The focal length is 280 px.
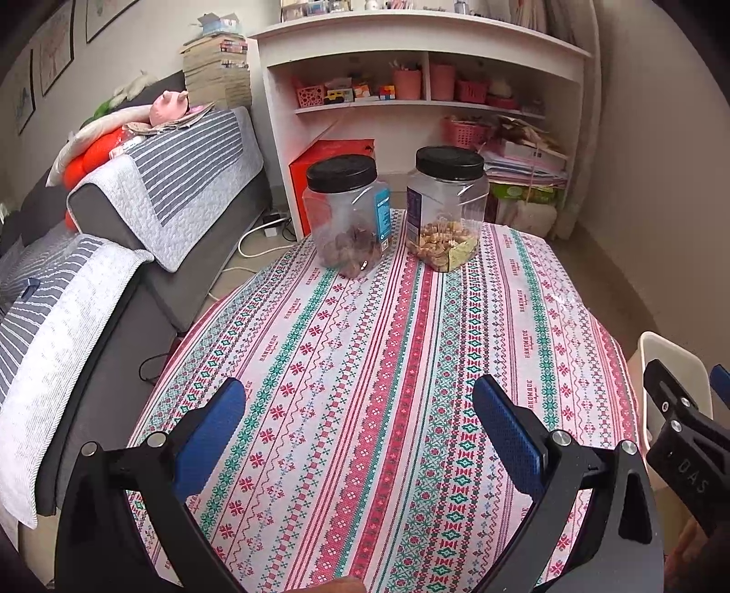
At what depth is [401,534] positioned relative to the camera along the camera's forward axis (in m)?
0.176

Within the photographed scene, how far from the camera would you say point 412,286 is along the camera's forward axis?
0.388 m

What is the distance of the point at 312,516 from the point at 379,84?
46.98 inches

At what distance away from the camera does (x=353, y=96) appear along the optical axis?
0.821 meters

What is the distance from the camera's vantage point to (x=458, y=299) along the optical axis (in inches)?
14.25

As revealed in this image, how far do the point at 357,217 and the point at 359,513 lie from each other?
33.1 cm

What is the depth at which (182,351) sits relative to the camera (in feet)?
1.106

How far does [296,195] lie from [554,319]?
840 mm

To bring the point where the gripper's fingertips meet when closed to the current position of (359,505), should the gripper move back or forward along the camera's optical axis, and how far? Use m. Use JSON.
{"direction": "forward", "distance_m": 0.070}

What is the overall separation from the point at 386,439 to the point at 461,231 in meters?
0.282

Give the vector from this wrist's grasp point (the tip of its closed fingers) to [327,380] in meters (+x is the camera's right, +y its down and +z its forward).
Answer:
(-0.034, 0.050, 0.164)

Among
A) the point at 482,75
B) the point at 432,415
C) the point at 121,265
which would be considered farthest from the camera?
the point at 482,75

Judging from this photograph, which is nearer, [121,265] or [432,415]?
[432,415]

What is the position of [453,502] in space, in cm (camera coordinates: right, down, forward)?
(8.3, 17.8, 19.2)

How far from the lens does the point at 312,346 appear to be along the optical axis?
331 millimetres

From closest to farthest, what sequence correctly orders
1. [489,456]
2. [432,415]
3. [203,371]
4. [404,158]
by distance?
[489,456], [432,415], [203,371], [404,158]

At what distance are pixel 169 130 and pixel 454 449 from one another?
87.8cm

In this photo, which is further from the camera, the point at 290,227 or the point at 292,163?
the point at 290,227

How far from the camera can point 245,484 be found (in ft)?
0.704

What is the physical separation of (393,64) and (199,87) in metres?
0.700

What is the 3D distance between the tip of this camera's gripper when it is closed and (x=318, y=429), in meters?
0.160

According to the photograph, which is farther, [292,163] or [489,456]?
[292,163]

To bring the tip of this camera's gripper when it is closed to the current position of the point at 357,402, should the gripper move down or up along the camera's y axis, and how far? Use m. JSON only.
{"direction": "down", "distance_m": 0.068}

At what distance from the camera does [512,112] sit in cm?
74.3

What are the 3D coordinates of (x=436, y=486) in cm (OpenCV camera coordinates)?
(6.9, 16.5, 20.6)

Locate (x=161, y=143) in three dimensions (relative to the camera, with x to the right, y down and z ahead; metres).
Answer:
(-0.486, -0.388, 0.481)

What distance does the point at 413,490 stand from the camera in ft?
0.678
